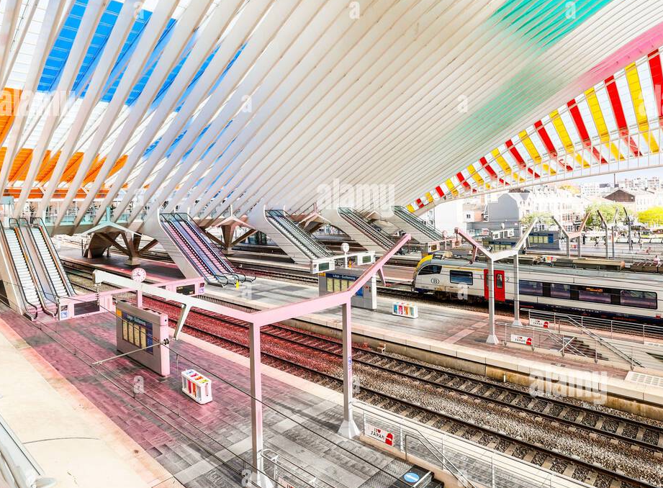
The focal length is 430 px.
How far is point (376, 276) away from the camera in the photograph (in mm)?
20994

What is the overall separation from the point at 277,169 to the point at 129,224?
12310 mm

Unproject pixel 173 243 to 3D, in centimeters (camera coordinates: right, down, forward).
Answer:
(-931, -6, 2612)

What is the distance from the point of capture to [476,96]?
19.6m

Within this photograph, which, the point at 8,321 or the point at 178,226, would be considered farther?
the point at 178,226

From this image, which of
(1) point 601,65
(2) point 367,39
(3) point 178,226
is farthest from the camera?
(3) point 178,226

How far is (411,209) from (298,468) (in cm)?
3933

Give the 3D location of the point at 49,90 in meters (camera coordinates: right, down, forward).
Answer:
(-11.89, -6.53, 18.77)

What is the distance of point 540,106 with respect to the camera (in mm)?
23899

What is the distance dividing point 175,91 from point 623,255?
28.4 metres

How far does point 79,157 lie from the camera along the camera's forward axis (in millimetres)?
28063

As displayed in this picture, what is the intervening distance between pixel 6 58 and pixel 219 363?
948 centimetres

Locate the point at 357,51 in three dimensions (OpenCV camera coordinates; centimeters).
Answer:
(88, -639, 1406)

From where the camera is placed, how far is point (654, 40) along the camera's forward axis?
68.9 ft

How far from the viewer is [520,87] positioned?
20.8 m

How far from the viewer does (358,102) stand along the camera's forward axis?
55.4ft

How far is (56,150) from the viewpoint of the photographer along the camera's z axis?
2605 centimetres

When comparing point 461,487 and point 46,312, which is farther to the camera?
point 46,312

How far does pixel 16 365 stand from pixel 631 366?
51.0 feet

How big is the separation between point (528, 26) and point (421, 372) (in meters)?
13.8

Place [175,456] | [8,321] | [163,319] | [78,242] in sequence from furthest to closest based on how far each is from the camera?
[78,242]
[8,321]
[163,319]
[175,456]

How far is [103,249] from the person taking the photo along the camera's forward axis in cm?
3619

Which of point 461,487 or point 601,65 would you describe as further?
point 601,65
